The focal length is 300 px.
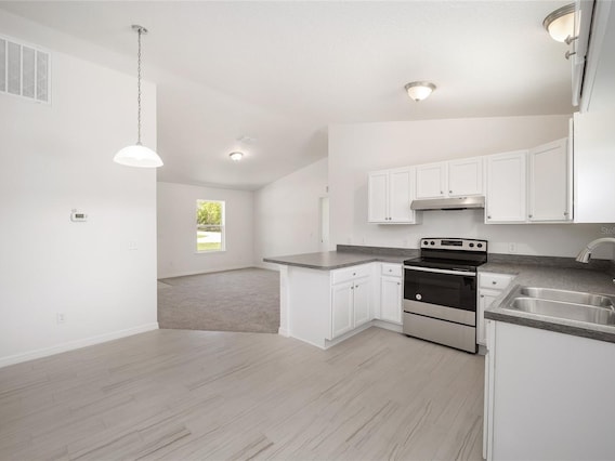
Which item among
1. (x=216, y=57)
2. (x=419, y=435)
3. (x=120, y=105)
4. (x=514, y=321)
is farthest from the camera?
(x=120, y=105)

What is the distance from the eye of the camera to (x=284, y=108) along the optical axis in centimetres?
417

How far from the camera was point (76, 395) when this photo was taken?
7.36 ft

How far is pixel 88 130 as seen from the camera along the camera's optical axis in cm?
315

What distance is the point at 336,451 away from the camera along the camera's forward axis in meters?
1.76

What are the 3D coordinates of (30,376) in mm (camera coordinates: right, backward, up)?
(-2407, -2494, -1265)

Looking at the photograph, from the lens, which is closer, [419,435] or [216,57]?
[419,435]

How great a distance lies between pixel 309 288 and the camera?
3376 mm

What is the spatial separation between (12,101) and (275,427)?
3646 mm

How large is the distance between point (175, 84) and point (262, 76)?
4.21 feet

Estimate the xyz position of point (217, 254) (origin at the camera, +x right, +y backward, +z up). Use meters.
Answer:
(-2.67, -8.68, -0.71)

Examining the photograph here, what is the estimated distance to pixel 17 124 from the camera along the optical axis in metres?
2.71

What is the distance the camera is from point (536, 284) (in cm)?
229

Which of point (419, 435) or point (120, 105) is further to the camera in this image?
point (120, 105)

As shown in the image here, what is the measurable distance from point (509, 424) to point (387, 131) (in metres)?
3.78

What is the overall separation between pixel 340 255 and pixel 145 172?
8.96 feet

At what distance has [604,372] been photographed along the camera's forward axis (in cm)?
130

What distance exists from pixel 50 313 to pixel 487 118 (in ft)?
17.5

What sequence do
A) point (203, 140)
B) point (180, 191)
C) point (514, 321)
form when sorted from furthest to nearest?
point (180, 191) → point (203, 140) → point (514, 321)

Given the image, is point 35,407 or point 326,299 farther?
point 326,299

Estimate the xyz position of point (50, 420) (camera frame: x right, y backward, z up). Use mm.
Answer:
(-1744, -1949, -1286)

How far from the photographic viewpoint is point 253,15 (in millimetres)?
2244

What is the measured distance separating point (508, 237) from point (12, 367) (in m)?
5.26
